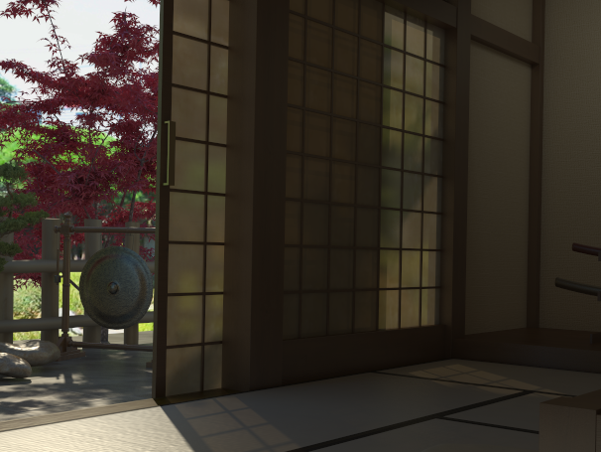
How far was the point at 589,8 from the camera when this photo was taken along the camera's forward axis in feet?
22.7

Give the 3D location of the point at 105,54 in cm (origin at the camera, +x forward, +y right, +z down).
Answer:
(735, -163, -143)

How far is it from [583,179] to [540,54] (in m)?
1.06

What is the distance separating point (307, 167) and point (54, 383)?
1.94 meters

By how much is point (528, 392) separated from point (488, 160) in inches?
97.0

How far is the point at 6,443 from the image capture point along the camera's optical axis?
3.01 m

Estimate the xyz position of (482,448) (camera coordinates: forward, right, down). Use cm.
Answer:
(274, 57, 69)

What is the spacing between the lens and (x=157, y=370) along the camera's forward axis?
13.5 ft

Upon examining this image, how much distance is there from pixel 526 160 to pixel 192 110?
141 inches

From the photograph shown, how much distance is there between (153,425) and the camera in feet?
11.1

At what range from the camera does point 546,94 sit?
23.3 feet

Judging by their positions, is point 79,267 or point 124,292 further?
point 79,267

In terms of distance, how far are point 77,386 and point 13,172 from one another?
142cm

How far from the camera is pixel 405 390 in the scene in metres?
4.42

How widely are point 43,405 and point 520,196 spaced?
413 cm

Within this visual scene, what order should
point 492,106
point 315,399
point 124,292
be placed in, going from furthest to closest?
1. point 492,106
2. point 124,292
3. point 315,399

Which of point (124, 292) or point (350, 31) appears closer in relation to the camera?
point (350, 31)

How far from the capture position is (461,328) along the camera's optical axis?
19.8 ft

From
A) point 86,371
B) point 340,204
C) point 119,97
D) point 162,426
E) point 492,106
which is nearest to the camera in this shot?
point 162,426

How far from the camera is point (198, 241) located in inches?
170

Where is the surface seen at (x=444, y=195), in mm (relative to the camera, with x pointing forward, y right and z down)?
(6003, 978, -207)

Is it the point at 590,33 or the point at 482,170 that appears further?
the point at 590,33

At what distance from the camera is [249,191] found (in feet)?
14.3
